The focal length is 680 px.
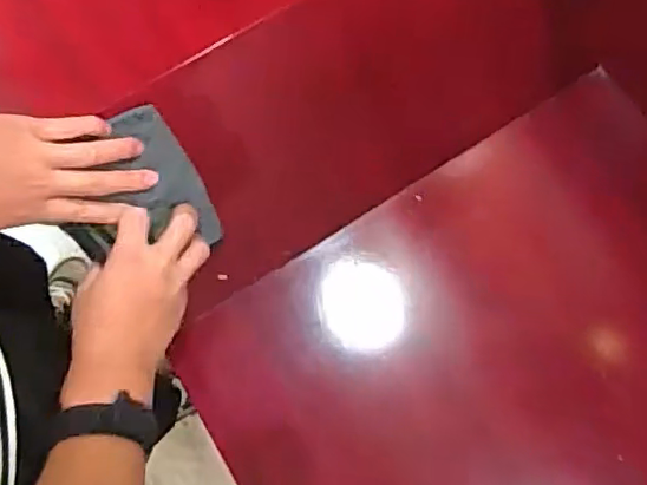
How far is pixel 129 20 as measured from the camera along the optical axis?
118.6cm

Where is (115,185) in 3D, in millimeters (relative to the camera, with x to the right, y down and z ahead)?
(-153, -44, 497)

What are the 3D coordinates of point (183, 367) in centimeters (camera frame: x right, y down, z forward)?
(-12.3, 10.5, 61.4)

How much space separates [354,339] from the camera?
7.346 feet

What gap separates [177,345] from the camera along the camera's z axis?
0.615 meters

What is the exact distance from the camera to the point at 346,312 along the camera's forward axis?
2.281 metres

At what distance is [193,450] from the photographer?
114.6 centimetres

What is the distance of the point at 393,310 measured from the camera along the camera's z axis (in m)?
2.194

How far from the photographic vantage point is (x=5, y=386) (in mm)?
424

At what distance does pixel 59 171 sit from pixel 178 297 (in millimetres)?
123

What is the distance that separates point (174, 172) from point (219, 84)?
0.536ft

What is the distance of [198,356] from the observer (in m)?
0.632

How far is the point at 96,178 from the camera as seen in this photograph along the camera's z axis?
1.603 ft

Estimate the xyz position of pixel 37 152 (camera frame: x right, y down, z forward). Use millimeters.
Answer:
(-195, -64, 460)

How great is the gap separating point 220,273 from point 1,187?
0.208 metres
